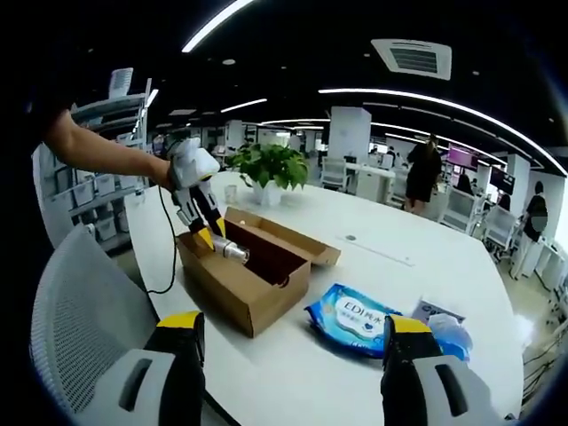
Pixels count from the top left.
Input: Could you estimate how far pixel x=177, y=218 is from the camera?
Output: 70.9 cm.
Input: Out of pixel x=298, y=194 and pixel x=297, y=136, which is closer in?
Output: Pixel x=298, y=194.
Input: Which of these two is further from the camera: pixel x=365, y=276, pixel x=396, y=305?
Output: Pixel x=365, y=276.
